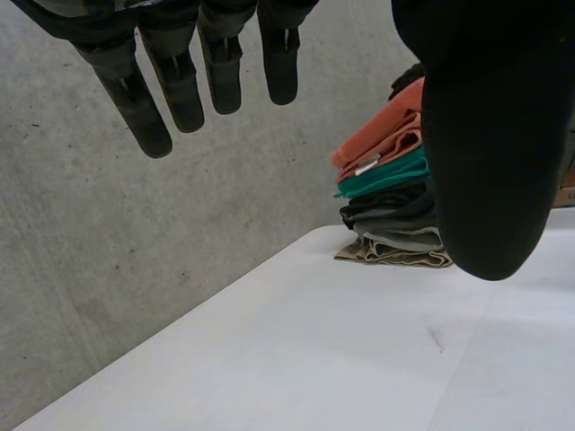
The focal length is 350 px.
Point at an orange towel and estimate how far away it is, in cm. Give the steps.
Location: (390, 118)
Edges: (374, 117), (389, 135)
Apparent span = sqrt((389 - 374)^2 + (135 - 117)^2) = 23 px
Physical span ≈ 4.1 cm
Distance = focal length * physical span / apparent span = 350 * 4.1 / 23 = 62.4 cm
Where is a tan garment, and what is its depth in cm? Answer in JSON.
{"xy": [366, 250], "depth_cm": 67.8}
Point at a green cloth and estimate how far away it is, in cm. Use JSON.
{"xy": [410, 166], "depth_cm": 56.7}
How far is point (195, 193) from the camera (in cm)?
77.7
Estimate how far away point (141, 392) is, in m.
0.504
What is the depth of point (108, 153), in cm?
65.4
